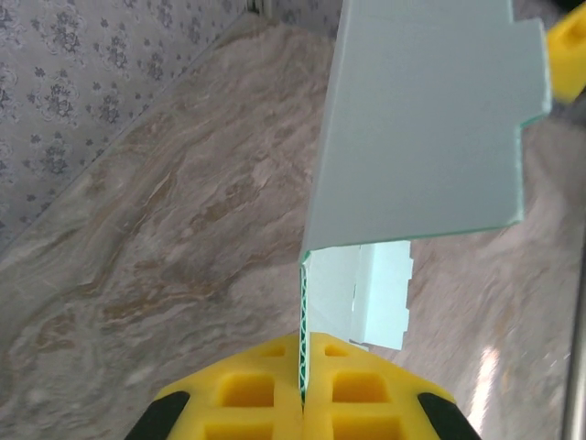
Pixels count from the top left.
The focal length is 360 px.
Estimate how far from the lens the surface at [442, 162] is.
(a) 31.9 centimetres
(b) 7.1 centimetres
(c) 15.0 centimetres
(b)

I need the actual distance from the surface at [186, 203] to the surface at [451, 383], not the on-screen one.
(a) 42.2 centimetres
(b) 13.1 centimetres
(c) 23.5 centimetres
(a)

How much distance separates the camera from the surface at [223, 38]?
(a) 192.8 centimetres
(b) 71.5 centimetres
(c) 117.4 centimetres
(b)

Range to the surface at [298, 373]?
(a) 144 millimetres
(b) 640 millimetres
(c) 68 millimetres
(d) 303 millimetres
(c)

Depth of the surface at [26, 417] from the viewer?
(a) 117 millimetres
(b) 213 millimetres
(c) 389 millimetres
(c)

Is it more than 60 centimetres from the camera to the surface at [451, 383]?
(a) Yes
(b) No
(b)

